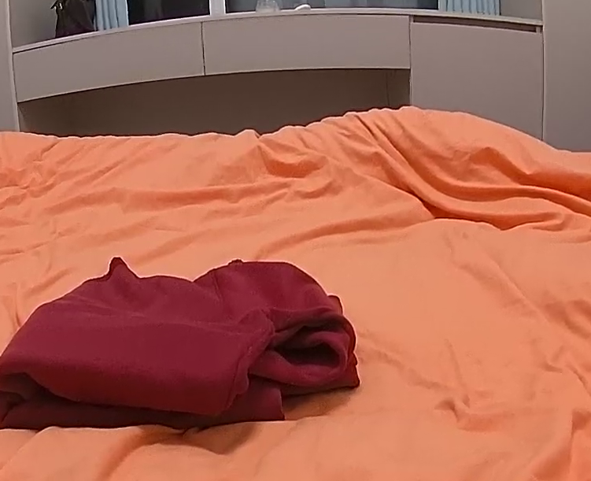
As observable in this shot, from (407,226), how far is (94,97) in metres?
1.625

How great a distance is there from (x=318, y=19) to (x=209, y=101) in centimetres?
52.4

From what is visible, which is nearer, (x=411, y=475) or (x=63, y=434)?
(x=411, y=475)

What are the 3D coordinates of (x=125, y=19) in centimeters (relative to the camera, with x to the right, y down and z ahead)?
(-69.9, -97.1, 229.9)

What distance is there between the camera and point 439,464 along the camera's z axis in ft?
0.831

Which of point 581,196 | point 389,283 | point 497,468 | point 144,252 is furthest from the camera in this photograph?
point 581,196

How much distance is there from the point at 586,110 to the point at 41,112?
1990 millimetres

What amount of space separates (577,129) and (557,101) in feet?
0.408

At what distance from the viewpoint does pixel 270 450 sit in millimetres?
308

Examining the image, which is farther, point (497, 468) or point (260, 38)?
point (260, 38)

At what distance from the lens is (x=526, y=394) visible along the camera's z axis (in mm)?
400

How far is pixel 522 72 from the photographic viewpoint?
1881mm

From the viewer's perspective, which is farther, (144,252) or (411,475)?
(144,252)

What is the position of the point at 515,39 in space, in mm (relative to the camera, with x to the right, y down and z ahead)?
(749, -727, 1852)

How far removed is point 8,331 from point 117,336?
27.9 cm

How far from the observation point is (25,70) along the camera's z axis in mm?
1907

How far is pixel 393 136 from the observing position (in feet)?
3.424

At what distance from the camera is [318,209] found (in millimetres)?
951

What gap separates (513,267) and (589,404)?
265mm

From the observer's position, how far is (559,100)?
190.0 centimetres

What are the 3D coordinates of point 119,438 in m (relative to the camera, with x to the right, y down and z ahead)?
(-0.099, 0.107, 0.301)

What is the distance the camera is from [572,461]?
0.251 meters

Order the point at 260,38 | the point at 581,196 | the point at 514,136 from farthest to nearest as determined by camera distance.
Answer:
the point at 260,38
the point at 514,136
the point at 581,196
